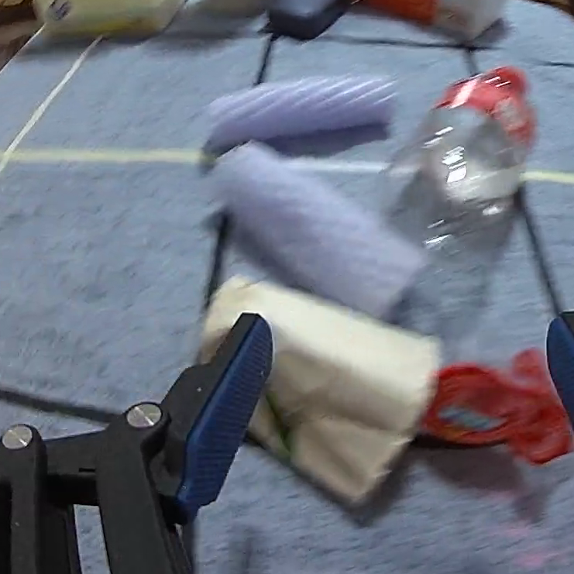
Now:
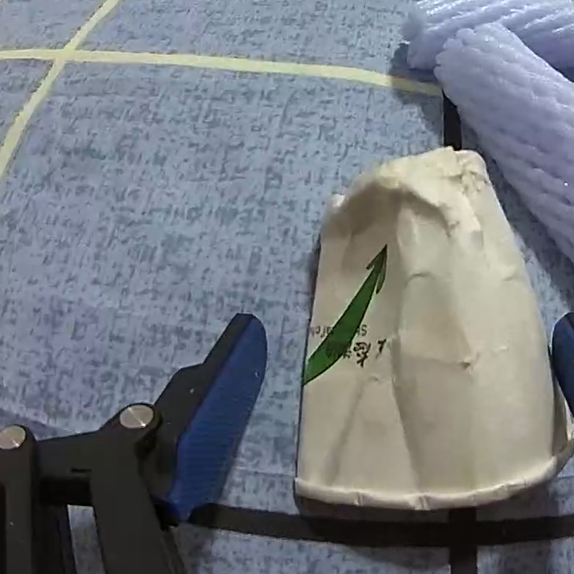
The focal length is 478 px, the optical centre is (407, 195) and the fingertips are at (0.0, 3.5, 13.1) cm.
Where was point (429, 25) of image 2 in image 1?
[219, 118]
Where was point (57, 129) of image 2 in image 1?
[2, 204]
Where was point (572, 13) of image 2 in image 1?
[338, 86]
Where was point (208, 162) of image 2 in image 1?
[85, 218]
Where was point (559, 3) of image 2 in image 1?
[336, 78]
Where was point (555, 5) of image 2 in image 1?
[329, 82]
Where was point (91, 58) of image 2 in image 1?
[22, 157]
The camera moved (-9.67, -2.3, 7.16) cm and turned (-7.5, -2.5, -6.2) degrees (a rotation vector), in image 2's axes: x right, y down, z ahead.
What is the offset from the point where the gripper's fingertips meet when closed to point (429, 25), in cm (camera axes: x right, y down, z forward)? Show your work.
Same point in image 1: (219, 118)
Lens distortion: too large to triangulate
Depth ≈ 17.1 cm
Right of the camera ≈ 0.8 cm
Down from the camera ≈ -6.4 cm
Offset = (right, down, depth) − fingertips = (0.8, -6.4, 17.1) − (0.0, 3.5, 13.1) = (0.8, -9.9, 4.0) cm
Between the fingers? no
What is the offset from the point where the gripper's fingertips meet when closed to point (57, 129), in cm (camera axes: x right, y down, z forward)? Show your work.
Same point in image 1: (2, 204)
Lens distortion: noticeable, but triangulation still works here
Corrected for the turn = (2, 204) rotated by (7.5, 2.5, 6.2) degrees = (37, 100)
Disparity in y = 100 − 129 = -29 px
Pixels from centre = 100 − 195 = -95 px
Depth = (focal length × move down − pixels from centre × move ahead) / disparity = (478 × (-2.3) − (-95) × 7.16) / (-29) = (-1099.4 − (-680.2)) / (-29) = -419.2 / (-29) = 14.5 cm
Right of the camera ≈ -13.4 cm
Down from the camera ≈ -2.5 cm
Offset = (right, down, depth) − fingertips = (-13.4, -2.5, 14.5) − (0.0, 3.5, 13.1) = (-13.4, -6.0, 1.4) cm
Between the fingers? no
